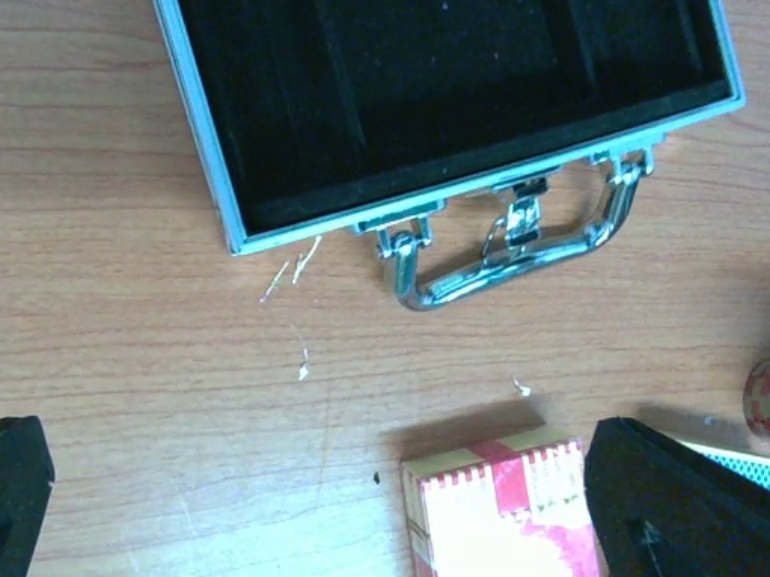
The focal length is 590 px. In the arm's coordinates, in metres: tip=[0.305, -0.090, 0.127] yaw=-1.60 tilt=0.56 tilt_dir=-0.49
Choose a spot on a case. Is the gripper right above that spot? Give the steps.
Case: pixel (391, 44)
Where the gripper would land: (229, 360)
Error right in the picture ≈ 0.057 m
Error up in the picture ≈ 0.115 m
Picture right, in the arm's axes = (cos(yaw), sin(yaw)) = (cos(-1.60), sin(-1.60)) = (-0.029, -1.000)
Picture up, in the arm's axes = (-sin(yaw), cos(yaw)) = (1.000, -0.029)
Move = error right * picture right + error up * picture up = 0.057 * (-0.029, -1.000) + 0.115 * (1.000, -0.029) = (0.113, -0.060) m
Goal = tip + move = (0.305, -0.090) + (0.113, -0.060) = (0.418, -0.150) m
Length of the move = sqrt(0.113^2 + (-0.060)^2) = 0.128 m
Lined up (within 0.02 m)? 0.128 >= 0.02, so no
